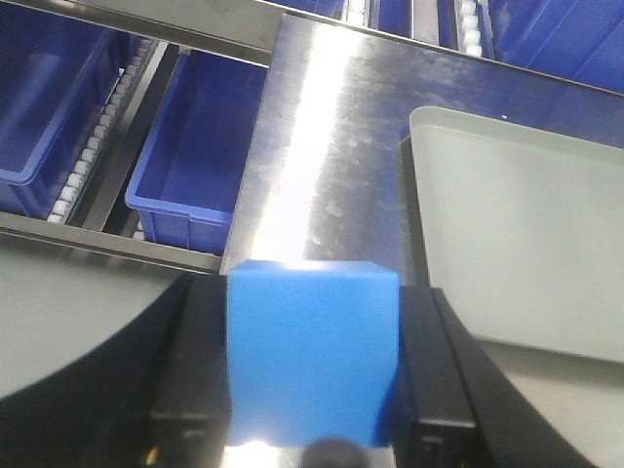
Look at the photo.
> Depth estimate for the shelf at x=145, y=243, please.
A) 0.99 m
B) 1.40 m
A)
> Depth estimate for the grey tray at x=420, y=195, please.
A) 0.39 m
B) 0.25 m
A)
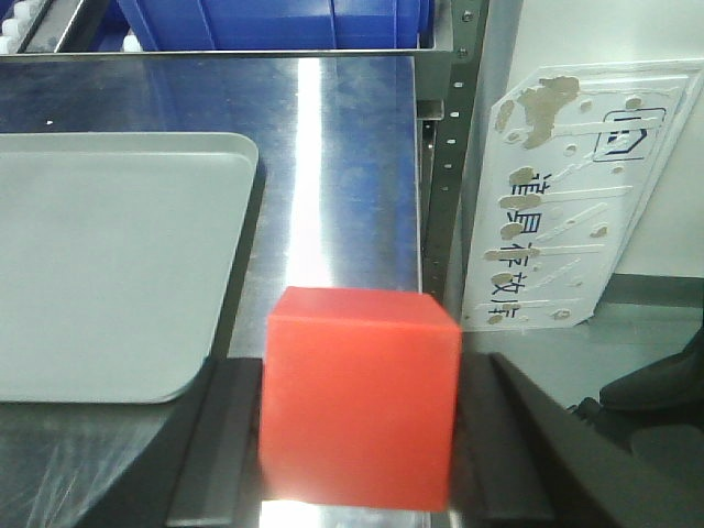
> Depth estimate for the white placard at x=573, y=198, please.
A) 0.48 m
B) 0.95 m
B)
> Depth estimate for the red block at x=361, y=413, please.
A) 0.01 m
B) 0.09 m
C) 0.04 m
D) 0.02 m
B)
